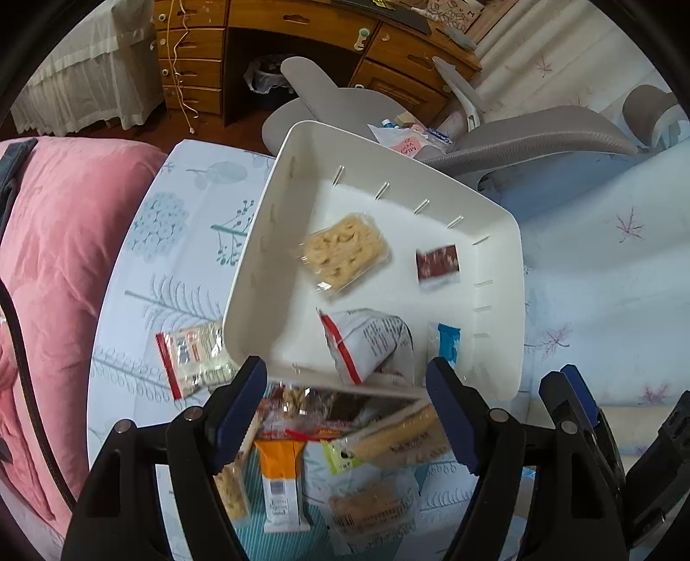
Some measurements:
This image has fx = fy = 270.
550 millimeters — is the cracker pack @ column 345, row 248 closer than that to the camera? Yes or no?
yes
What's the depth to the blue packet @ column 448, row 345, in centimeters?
approximately 32.7 centimeters
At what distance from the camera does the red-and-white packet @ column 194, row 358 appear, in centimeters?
approximately 22.5 centimeters
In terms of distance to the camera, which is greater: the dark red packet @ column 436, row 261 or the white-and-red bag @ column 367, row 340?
the dark red packet
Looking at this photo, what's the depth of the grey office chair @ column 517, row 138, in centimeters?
approximately 20.8 centimeters
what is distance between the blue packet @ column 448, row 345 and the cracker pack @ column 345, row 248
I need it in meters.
approximately 0.187 meters
